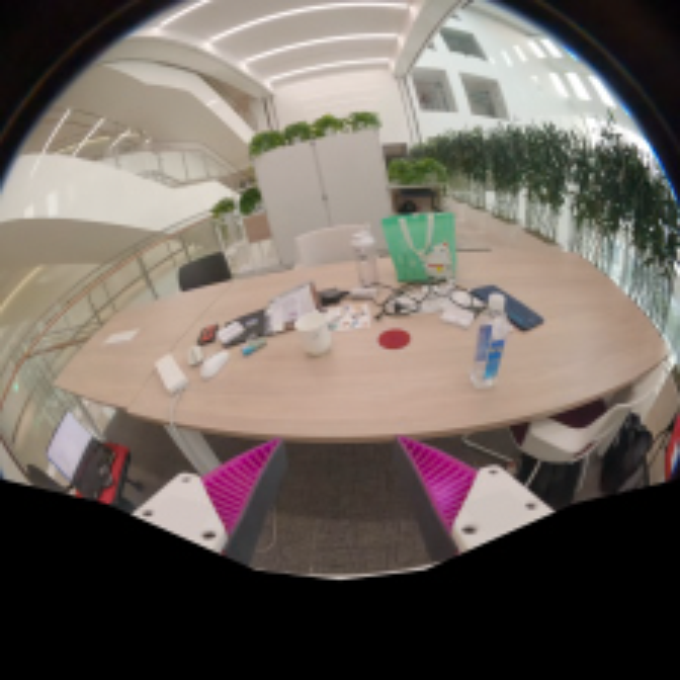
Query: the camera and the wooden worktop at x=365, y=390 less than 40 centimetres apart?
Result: no
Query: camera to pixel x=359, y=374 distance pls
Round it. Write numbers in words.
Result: sixty-four centimetres
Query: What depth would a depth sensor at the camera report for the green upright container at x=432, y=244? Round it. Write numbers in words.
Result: eighty-eight centimetres
